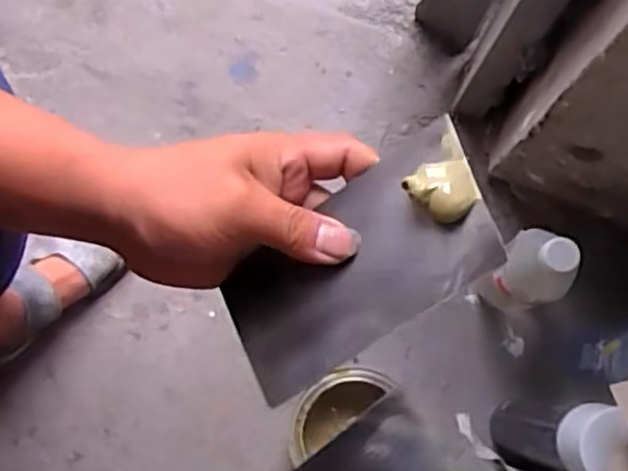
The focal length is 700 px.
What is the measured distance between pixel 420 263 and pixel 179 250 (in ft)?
0.351

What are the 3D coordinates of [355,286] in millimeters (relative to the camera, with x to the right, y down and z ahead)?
(19, 23, 318)

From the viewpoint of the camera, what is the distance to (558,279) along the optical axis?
648 millimetres

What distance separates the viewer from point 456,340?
0.843m

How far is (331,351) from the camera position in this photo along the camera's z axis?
1.035ft

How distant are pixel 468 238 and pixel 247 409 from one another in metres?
0.561

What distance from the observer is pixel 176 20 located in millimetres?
889

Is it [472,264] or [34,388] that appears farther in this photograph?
[34,388]

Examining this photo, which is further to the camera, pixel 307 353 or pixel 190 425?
pixel 190 425

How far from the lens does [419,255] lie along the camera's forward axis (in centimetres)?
30.9

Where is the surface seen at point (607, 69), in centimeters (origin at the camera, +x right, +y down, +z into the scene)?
(22.6, -12.8, 54.4)

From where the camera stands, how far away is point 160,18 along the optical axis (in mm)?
887

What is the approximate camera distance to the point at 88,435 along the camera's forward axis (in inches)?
31.02

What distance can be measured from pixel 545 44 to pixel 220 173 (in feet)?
1.619

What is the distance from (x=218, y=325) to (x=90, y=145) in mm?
513

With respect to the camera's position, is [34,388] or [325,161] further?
[34,388]

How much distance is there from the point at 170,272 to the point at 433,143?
139mm

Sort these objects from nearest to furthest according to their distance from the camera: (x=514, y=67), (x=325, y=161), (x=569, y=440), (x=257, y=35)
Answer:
(x=325, y=161) < (x=569, y=440) < (x=514, y=67) < (x=257, y=35)

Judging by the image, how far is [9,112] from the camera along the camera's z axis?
331 millimetres

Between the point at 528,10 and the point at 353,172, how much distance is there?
0.402 metres

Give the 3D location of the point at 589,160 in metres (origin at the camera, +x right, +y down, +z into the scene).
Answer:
(0.274, -0.074, 0.700)

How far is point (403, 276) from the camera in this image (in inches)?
12.15

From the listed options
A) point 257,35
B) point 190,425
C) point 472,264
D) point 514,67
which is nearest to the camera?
point 472,264
